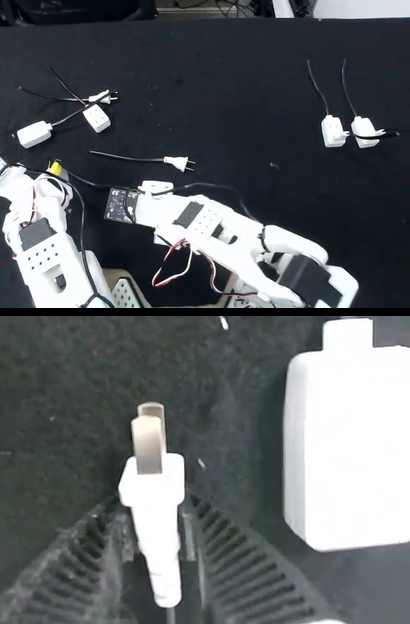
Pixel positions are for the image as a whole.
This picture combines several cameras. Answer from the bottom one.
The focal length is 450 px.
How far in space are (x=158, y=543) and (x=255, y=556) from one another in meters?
0.026

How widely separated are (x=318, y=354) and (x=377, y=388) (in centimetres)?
1.6

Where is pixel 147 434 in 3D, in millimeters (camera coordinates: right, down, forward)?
(-13, -8, 103)

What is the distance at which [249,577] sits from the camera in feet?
0.312

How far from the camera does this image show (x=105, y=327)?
11.0 cm

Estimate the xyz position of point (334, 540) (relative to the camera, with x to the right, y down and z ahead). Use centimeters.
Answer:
(3.2, 1.7, 11.4)

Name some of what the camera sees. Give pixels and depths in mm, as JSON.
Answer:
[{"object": "white outlet socket", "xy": [353, 450], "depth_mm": 109}, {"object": "white two-prong plug", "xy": [151, 482], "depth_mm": 109}]

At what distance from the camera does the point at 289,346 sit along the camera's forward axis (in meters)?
0.119

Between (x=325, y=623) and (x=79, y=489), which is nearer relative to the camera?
(x=325, y=623)

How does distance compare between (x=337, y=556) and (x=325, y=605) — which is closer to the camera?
(x=325, y=605)

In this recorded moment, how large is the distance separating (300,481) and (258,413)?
0.87 inches

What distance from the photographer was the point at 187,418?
0.119m

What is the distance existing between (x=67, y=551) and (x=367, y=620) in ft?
0.315

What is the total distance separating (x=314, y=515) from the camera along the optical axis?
0.369 ft

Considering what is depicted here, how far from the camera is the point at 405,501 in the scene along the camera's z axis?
11.4 centimetres

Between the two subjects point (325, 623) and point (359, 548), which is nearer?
point (325, 623)

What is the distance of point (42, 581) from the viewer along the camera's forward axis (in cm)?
9.1

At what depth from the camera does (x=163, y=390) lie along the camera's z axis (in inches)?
4.58
